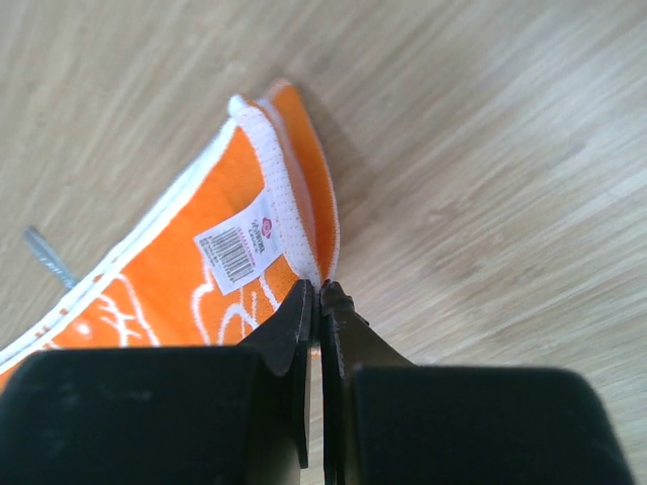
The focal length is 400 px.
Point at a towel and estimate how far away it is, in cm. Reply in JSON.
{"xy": [246, 224], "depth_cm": 22.2}
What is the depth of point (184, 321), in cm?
27.0
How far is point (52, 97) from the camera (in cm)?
24.1
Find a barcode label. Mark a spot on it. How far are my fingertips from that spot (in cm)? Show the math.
Where the fingertips would meet: pixel (317, 289), depth ≈ 14.9 cm
Barcode label: pixel (241, 247), depth ≈ 22.9 cm
Forward = object depth − fingertip depth = 22.9 − 14.9 = 8.0 cm
Right of the fingertips ≈ -4.6 cm
Down from the fingertips ≈ -1.5 cm
Straight-line distance = √(forward² + right² + down²) = √(8.0² + (-4.6)² + (-1.5)²) = 9.3 cm
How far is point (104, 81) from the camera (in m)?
0.225
